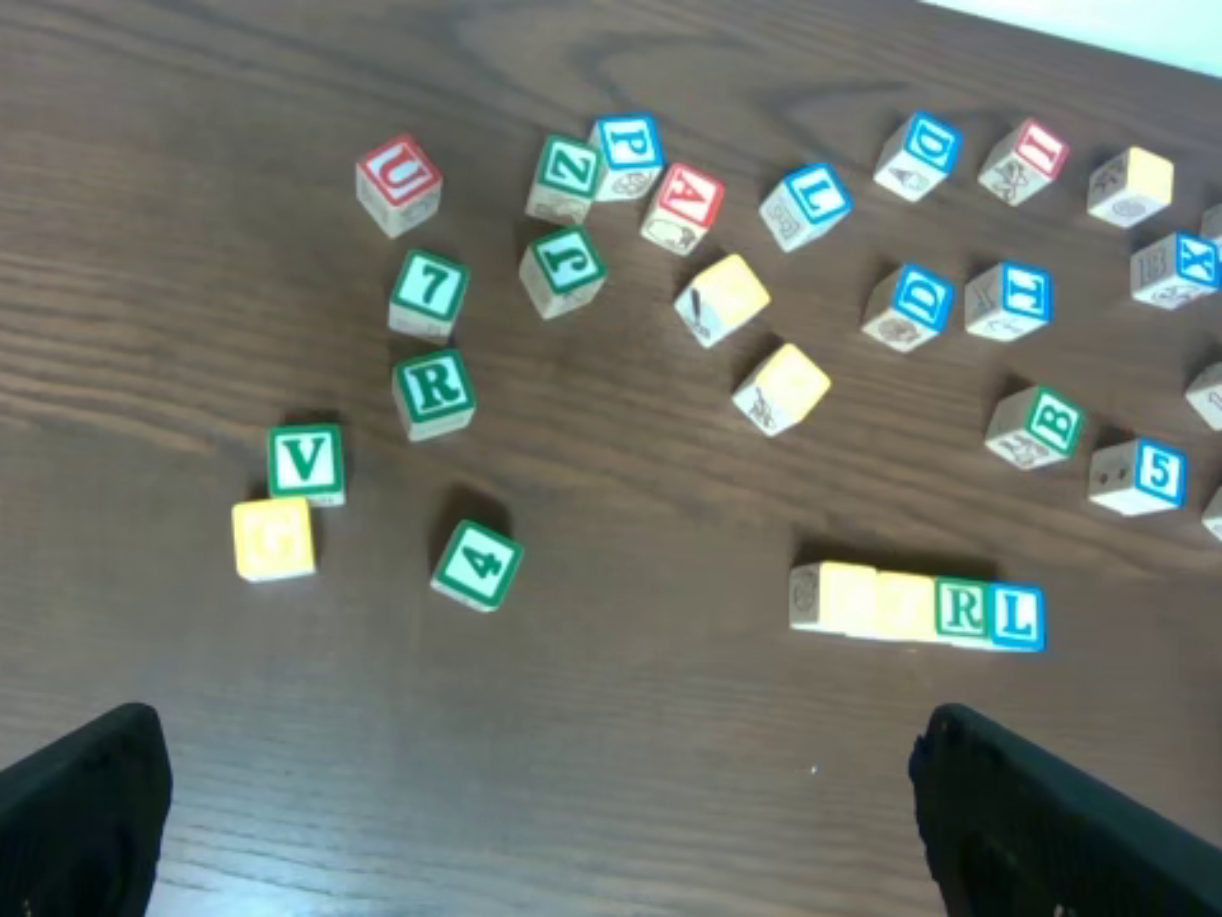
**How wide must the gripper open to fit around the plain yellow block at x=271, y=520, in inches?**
1.2 inches

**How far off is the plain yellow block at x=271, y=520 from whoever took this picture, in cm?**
34.3 centimeters

